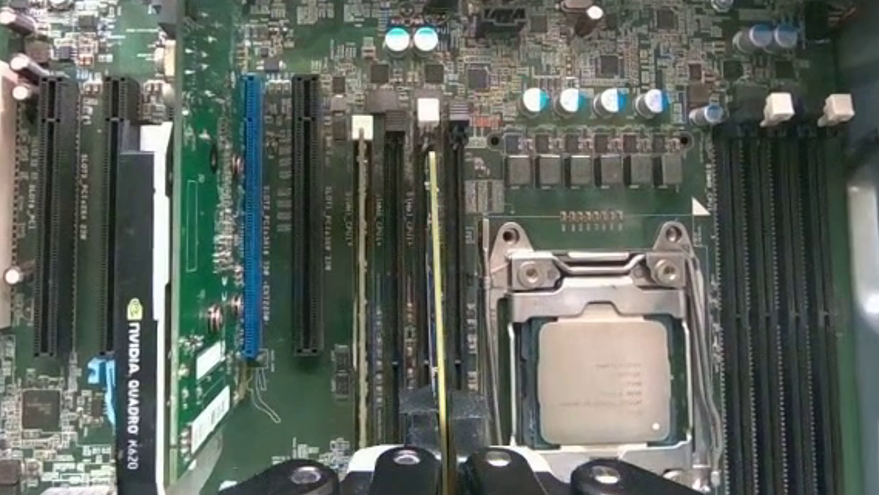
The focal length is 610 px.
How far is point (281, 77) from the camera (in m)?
0.21
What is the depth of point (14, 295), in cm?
19.8
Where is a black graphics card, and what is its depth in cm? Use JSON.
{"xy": [134, 344], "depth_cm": 13.2}
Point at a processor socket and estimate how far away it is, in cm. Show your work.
Location: (600, 377)
Edge pixels: (603, 309), (603, 444)
Apparent size = 444 − 309 = 135 px
True size ≈ 4.4 cm
Distance from the camera = focal length × true size / apparent size = 610 × 4.4 / 135 = 19.9 cm
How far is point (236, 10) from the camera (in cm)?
18.4
